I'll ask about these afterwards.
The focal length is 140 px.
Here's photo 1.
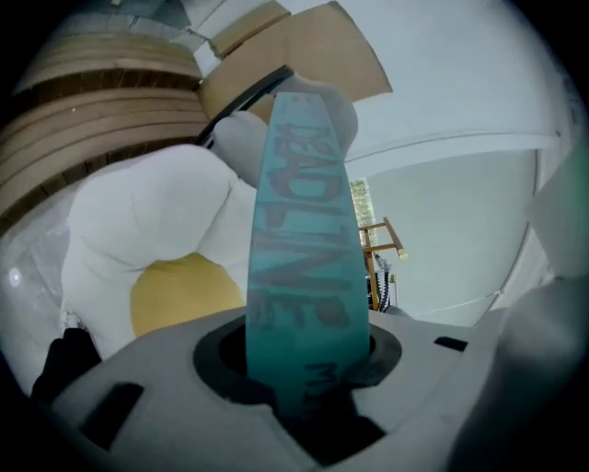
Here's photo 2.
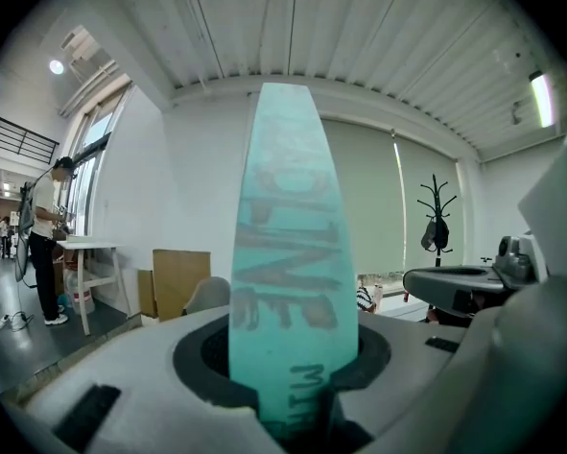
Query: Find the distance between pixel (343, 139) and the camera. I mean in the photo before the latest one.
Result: 57.8 cm
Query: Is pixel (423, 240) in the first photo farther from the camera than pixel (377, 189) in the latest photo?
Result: no
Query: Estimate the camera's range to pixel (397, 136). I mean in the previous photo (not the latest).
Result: 55.2 cm
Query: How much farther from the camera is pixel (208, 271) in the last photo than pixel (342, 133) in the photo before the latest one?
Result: 63.2 cm
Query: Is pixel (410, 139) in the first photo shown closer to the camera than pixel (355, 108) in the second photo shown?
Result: yes
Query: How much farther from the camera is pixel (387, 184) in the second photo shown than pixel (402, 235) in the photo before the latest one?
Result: 59.9 cm
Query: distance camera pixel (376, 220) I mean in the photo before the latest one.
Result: 97.7 cm
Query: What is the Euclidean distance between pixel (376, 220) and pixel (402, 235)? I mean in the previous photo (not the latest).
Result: 25.8 cm
